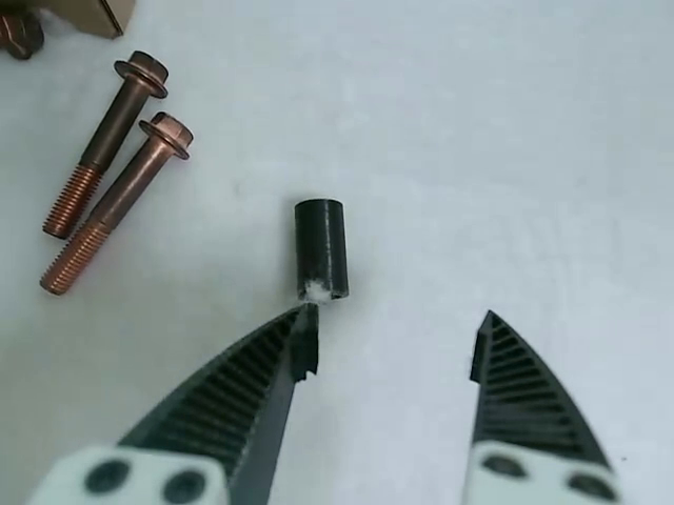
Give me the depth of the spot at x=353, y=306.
0.174 m
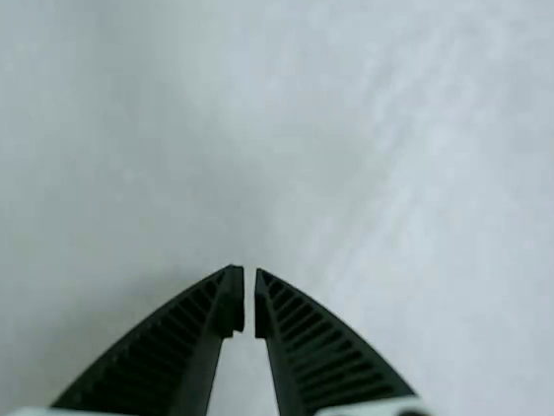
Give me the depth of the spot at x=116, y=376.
0.088 m
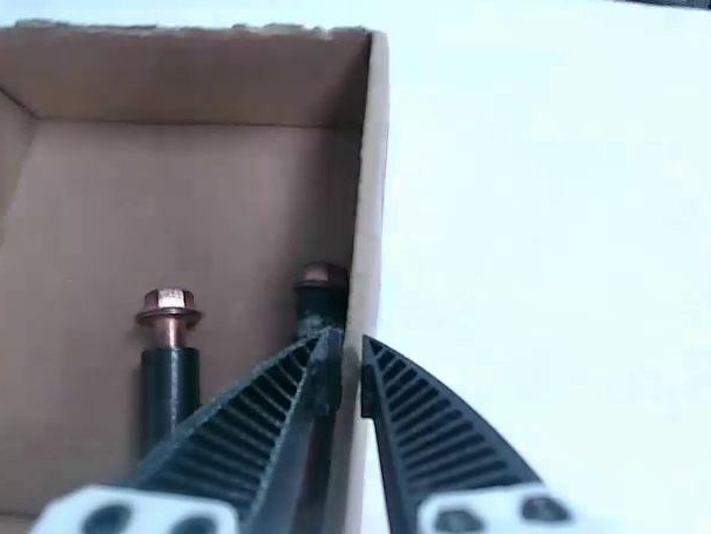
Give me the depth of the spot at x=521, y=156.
0.239 m
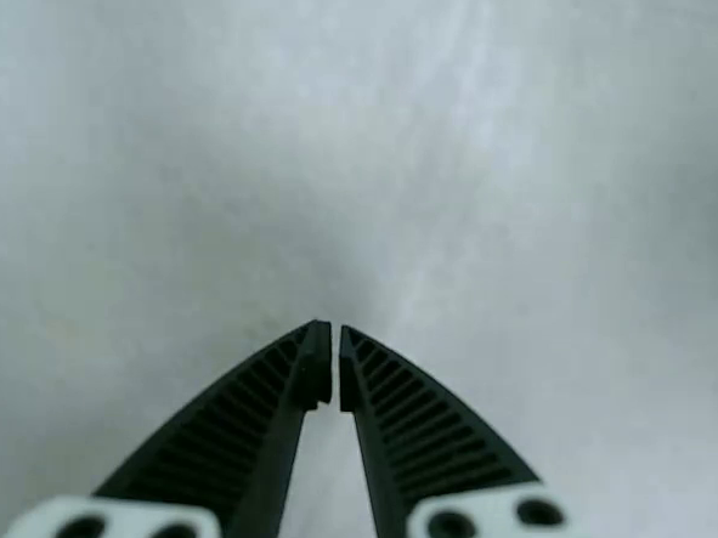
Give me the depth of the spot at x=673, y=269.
0.132 m
